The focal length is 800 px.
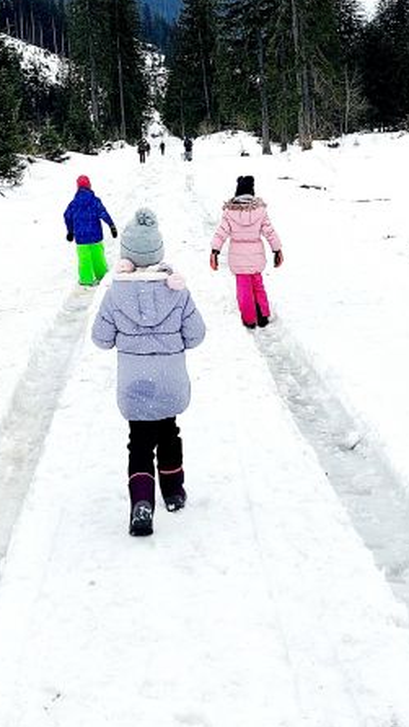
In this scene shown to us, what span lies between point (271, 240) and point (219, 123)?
55641mm

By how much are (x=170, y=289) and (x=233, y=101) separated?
3462cm

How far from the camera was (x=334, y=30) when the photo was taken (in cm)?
3405

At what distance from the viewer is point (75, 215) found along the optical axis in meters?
11.5

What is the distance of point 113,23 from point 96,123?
760 centimetres

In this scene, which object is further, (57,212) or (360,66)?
(360,66)

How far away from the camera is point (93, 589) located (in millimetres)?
4572

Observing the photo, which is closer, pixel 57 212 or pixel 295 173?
pixel 57 212

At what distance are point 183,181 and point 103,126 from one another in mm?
36084

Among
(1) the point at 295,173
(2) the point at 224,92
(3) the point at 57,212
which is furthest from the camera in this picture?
(2) the point at 224,92

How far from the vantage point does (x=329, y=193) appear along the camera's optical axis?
2178 centimetres

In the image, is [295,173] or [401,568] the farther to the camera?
[295,173]

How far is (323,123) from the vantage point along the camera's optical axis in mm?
46065

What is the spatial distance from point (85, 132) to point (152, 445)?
4564 centimetres

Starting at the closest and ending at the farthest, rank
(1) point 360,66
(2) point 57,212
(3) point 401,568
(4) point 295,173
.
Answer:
(3) point 401,568 → (2) point 57,212 → (4) point 295,173 → (1) point 360,66

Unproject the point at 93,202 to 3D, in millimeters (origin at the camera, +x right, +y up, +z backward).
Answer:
(-1596, 2324, -11399)

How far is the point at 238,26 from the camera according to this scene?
32904 millimetres

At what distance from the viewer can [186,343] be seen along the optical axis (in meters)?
5.17

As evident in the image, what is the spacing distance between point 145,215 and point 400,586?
8.20 feet

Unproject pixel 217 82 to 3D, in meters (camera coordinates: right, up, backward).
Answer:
(0.97, 17.98, -49.62)

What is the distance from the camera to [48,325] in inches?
384

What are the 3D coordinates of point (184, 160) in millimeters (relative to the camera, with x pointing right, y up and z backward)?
(-882, 9780, -37900)

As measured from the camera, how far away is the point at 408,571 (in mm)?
4838
